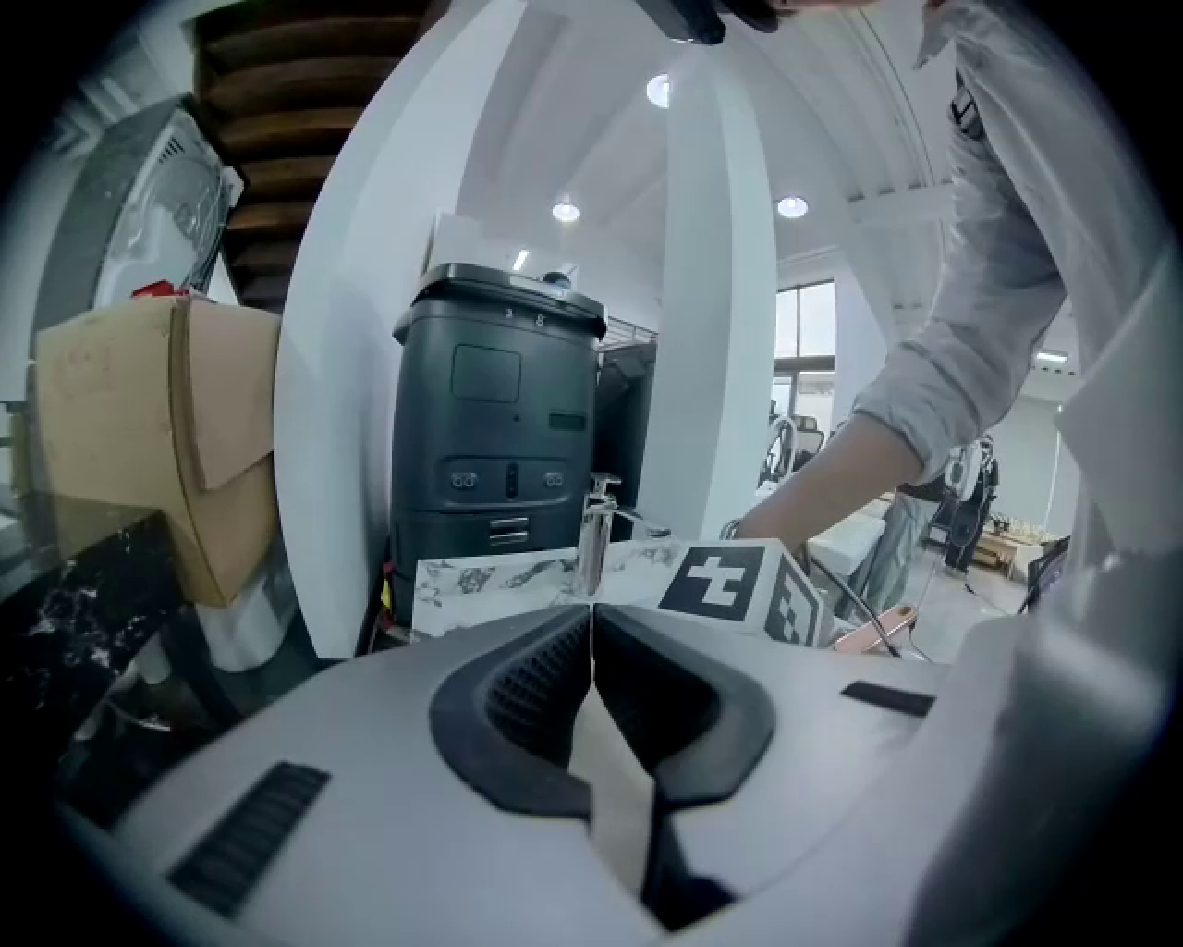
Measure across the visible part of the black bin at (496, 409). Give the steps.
True size ≈ 52.8 cm
Edges: (393, 441), (592, 447)
Size in the image = √((592 − 393)² + (447 − 441)²) = 199 px
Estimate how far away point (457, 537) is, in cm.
63.9
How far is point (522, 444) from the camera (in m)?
0.691
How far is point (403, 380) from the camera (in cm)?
57.6
